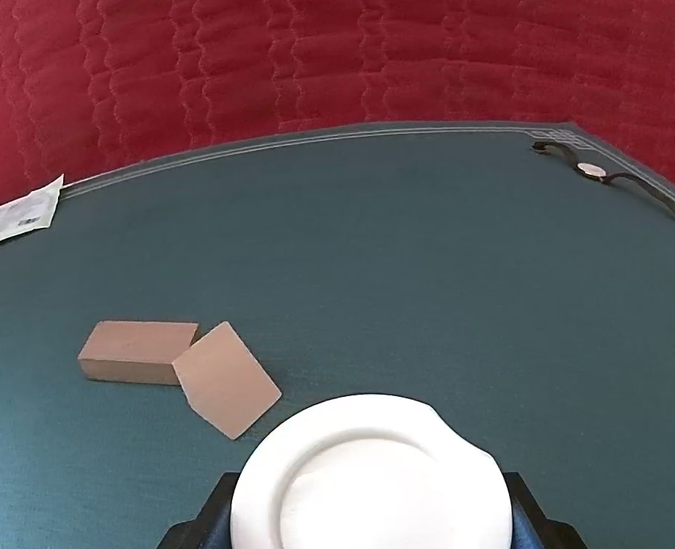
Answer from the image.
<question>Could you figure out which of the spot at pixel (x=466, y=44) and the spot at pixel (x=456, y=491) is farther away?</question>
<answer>The spot at pixel (x=466, y=44)</answer>
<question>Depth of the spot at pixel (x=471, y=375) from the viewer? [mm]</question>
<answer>About 187 mm</answer>
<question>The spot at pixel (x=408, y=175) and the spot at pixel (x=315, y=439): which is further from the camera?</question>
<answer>The spot at pixel (x=408, y=175)</answer>
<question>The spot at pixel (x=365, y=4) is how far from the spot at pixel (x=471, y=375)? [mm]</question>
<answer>About 432 mm</answer>
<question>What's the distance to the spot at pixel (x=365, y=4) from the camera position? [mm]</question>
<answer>About 442 mm</answer>
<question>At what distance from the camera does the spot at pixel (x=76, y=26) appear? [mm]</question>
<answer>About 372 mm</answer>
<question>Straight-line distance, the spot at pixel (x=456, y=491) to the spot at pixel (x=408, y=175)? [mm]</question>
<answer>About 309 mm</answer>
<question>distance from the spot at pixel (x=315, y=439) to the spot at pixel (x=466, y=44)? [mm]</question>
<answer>About 520 mm</answer>
